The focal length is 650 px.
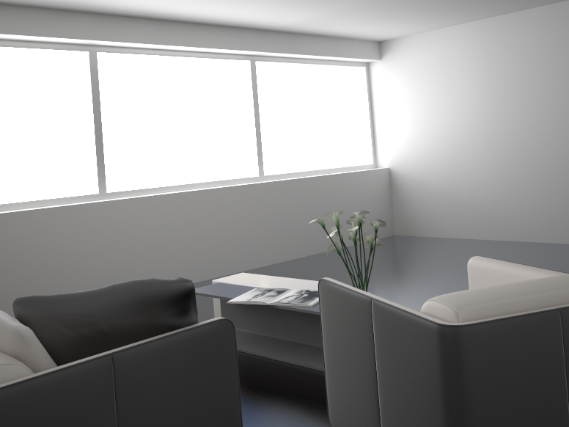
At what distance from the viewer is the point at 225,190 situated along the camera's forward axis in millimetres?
6461

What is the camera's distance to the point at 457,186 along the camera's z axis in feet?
25.4

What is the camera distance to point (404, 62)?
8012 mm

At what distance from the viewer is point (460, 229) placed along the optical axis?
779 centimetres

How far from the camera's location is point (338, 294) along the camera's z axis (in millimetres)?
2503

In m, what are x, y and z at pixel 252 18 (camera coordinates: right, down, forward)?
(-0.31, -1.90, 6.14)

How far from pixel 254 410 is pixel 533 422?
146 centimetres

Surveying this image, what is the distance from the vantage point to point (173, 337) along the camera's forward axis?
1.97m

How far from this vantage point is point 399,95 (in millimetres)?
8128

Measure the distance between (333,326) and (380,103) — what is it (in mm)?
6152

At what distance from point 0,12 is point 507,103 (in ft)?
17.2

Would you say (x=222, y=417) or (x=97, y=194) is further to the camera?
(x=97, y=194)

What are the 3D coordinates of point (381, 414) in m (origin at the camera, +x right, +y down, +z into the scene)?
(0.32, 0.67, 2.28)

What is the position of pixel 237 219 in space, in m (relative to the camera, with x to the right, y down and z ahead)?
(-0.48, 0.06, 6.58)

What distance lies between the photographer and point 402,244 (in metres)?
7.66

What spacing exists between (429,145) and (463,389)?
6327mm

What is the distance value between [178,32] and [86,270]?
2.37m

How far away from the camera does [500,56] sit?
7.14m

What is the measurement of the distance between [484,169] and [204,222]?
3.33 metres

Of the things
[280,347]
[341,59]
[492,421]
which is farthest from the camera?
[341,59]

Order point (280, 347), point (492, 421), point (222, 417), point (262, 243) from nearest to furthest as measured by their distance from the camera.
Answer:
1. point (492, 421)
2. point (222, 417)
3. point (280, 347)
4. point (262, 243)

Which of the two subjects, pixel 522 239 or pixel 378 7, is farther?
pixel 522 239

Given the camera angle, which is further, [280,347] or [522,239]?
[522,239]
